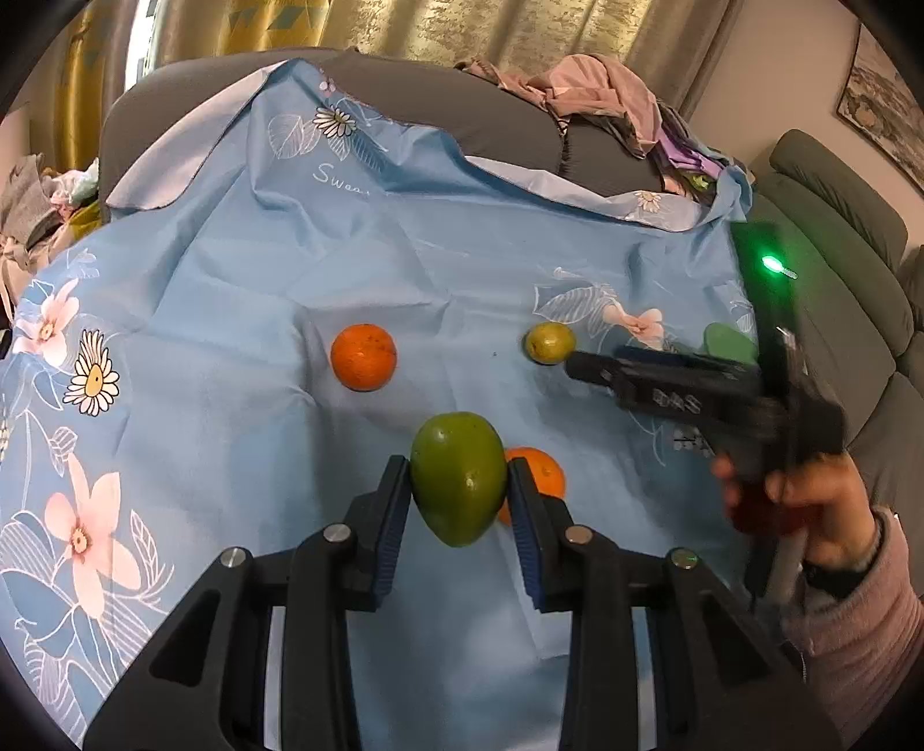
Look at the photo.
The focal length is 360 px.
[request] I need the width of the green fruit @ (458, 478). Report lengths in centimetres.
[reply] Roughly 3.1 centimetres
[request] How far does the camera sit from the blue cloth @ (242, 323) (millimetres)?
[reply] Roughly 193 millimetres
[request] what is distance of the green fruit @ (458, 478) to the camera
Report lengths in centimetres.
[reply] Roughly 10.5 centimetres
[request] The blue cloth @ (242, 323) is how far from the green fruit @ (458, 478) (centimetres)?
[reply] Roughly 17.8 centimetres
